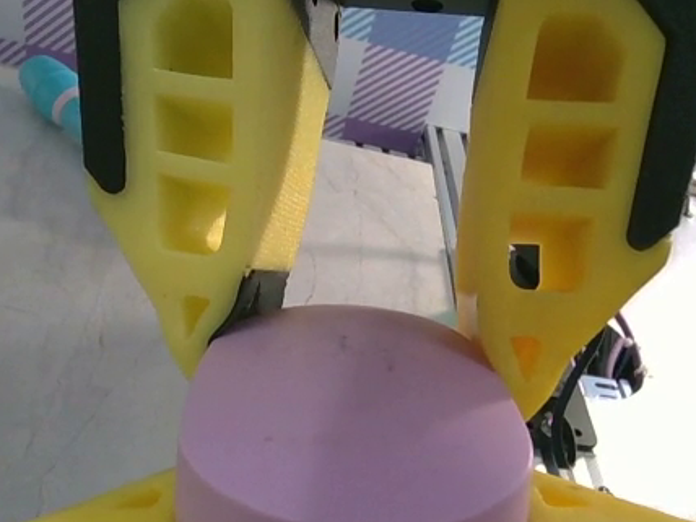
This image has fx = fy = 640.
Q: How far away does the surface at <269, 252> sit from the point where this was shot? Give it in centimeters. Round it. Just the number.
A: 10
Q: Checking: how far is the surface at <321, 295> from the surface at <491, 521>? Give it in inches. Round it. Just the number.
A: 16
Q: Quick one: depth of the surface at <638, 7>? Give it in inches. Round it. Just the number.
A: 3
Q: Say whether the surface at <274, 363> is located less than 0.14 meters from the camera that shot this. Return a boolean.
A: true
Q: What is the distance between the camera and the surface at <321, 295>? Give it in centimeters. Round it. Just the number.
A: 48
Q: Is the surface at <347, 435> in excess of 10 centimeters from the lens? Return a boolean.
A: false
